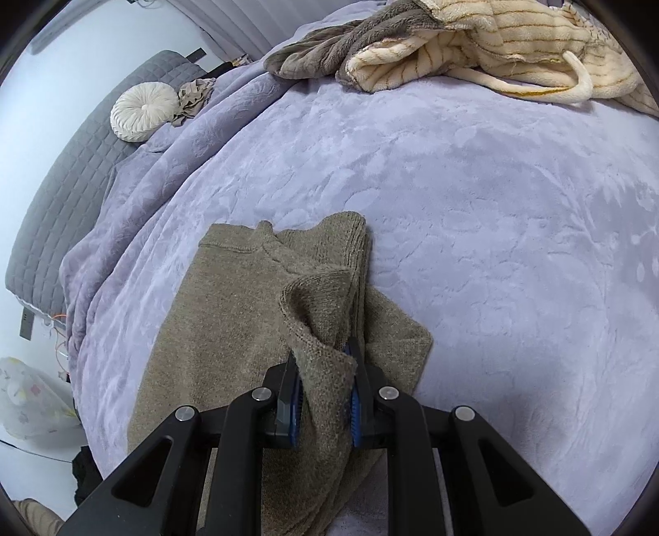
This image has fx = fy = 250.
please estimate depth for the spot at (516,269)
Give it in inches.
Somewhere near 4.2 inches.
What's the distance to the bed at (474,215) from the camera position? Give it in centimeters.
Somewhere near 12.7 centimeters.
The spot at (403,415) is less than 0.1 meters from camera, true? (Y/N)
Y
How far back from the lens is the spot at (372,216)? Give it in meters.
I'd say 0.164 meters.
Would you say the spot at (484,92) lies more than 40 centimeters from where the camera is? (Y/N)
N
